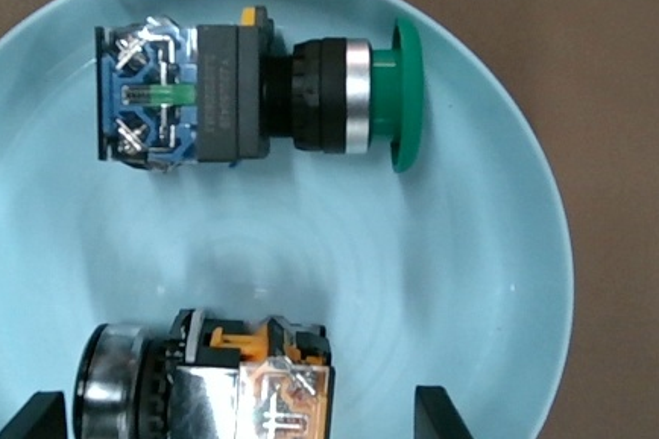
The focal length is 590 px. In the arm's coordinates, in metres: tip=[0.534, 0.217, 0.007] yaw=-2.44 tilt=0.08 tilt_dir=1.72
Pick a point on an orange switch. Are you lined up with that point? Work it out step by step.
Orange switch: pixel (210, 392)
Going straight down, the gripper lands at: (244, 400)
Gap right in the image ~ -0.007 m
Gap up in the image ~ 0.009 m
Image right, in the arm's axes = (cos(yaw), sin(yaw)) = (cos(-2.44), sin(-2.44)) = (-0.764, -0.645)
Image up, in the arm's axes = (-sin(yaw), cos(yaw)) = (0.645, -0.764)
Move = gap right * image right + gap up * image up = -0.007 * (-0.764, -0.645) + 0.009 * (0.645, -0.764) = (0.011, -0.002) m
Goal = tip + move = (0.534, 0.217) + (0.011, -0.002) = (0.545, 0.215) m
Distance to move = sqrt(0.011**2 + (-0.002)**2) = 0.011 m
Lined up (within 0.02 m)? 0.011 < 0.02, so yes
